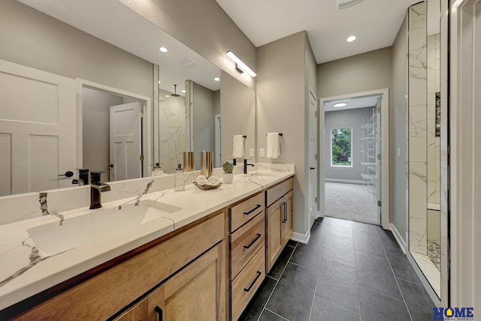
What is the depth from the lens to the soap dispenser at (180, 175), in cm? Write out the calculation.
Edges: (179, 163), (179, 191)
Real span parallel to the image plane ~ 20.4 cm
Span in the image = 191 - 163 = 28 px
Focal length ~ 180 px
Distance = focal length * real span / span in the image = 180 * 20.4 / 28 = 131.1 cm
